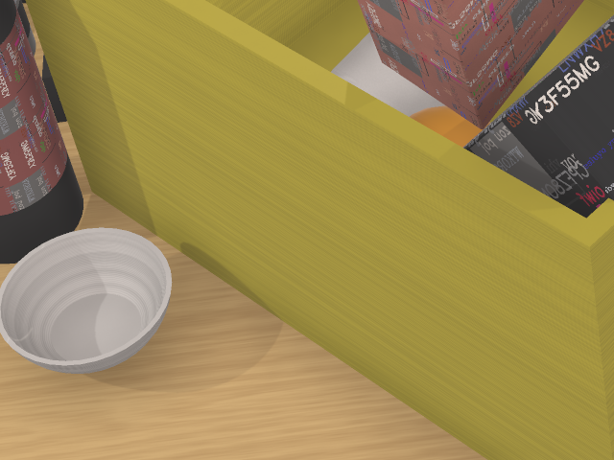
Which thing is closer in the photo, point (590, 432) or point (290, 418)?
point (590, 432)

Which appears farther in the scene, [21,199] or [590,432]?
[21,199]

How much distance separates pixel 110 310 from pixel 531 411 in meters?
0.281

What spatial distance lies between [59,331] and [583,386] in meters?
0.347

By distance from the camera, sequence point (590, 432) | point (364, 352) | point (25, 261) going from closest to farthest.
point (590, 432) → point (364, 352) → point (25, 261)

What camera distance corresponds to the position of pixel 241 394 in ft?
3.777

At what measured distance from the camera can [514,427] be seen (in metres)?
1.049

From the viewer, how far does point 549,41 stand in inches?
42.07

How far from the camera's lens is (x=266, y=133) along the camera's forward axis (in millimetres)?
1047

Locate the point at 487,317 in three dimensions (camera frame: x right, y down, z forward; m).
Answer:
(0.083, 0.040, 0.996)

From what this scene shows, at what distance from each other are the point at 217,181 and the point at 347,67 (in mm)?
125

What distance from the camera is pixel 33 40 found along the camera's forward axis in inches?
53.69

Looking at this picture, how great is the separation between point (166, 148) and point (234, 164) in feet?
0.213

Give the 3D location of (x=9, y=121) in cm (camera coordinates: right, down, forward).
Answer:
(-16.1, -5.9, 117.3)

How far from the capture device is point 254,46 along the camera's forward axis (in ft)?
3.293

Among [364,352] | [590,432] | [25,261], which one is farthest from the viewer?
[25,261]

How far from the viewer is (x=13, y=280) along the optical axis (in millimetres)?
1193

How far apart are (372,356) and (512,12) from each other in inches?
8.44

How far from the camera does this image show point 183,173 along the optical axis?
115.4 cm

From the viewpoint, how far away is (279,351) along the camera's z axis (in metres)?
1.167

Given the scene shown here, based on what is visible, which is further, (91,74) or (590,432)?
(91,74)

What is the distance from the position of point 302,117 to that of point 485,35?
0.305ft

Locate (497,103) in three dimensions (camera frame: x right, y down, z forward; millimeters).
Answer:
(93, -62, 1058)
